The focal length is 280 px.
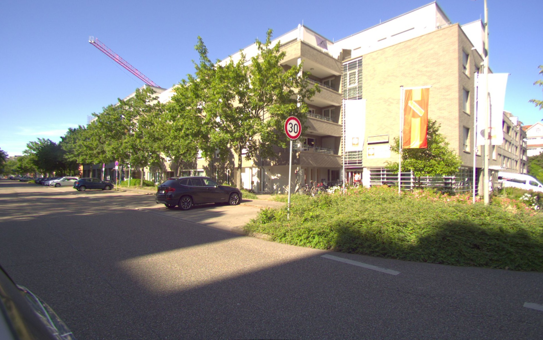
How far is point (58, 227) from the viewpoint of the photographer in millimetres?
8499

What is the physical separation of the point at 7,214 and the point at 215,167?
2033 centimetres

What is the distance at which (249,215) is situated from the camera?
1133 cm

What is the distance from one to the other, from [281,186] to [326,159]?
15.2ft

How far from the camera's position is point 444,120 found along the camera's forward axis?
20371mm

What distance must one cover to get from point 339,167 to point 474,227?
68.0ft

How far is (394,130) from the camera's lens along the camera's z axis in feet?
75.2

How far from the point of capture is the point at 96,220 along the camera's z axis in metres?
10.1

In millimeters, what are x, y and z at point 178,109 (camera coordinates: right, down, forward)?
(-5492, -3559, 17473)

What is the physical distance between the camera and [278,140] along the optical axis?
21.5 meters

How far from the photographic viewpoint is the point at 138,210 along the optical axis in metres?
13.6

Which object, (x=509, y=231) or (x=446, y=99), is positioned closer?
(x=509, y=231)

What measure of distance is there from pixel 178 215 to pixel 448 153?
555 inches

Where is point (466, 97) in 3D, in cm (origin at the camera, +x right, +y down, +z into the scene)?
(1568, -545, 2217)

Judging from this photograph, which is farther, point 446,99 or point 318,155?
point 318,155

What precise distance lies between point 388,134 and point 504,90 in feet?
36.5

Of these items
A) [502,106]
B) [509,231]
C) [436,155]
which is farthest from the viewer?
[436,155]

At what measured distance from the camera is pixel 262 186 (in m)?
25.8

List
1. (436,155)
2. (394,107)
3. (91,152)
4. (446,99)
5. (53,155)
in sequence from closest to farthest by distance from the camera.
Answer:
(436,155) → (446,99) → (394,107) → (91,152) → (53,155)

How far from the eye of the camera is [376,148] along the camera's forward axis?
24.1 meters

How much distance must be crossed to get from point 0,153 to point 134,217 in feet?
293

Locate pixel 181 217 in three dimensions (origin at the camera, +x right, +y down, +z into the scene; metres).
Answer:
(-3.31, 1.82, 10.90)

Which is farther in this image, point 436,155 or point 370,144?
point 370,144
